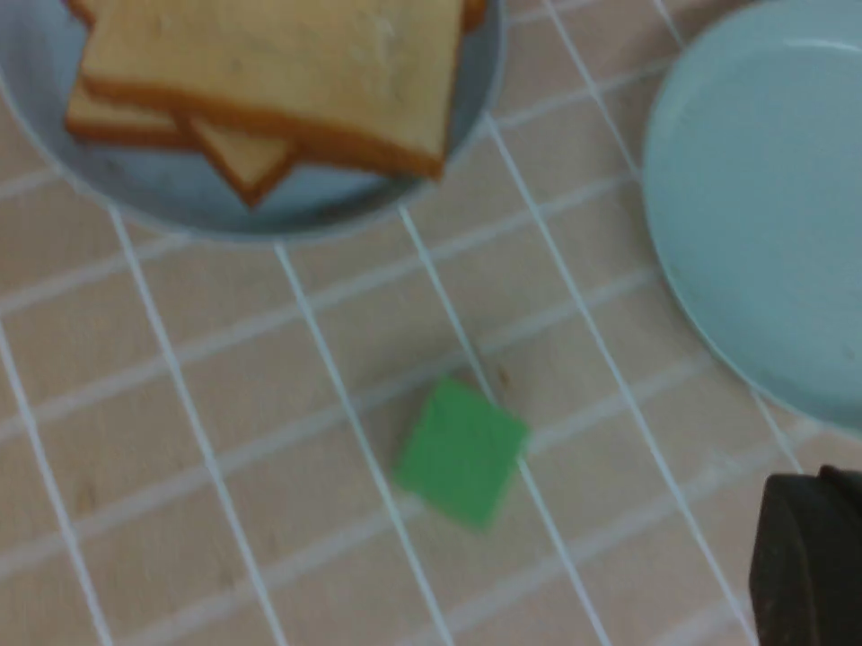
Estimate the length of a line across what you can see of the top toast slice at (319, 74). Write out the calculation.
Physical size ≈ 12.8 cm
Edge pixels: (85, 51), (451, 88)
Size in the image = √((451 - 85)² + (88 - 51)²) = 368 px
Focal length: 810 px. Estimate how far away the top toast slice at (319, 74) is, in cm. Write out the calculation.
Depth = focal length · physical size / size in the image = 810 · 12.8 / 368 = 28.2 cm
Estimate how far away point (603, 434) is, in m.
0.31
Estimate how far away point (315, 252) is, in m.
0.32
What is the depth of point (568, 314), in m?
0.33
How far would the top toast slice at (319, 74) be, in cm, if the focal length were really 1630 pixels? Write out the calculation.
Depth = focal length · physical size / size in the image = 1630 · 12.8 / 368 = 56.7 cm
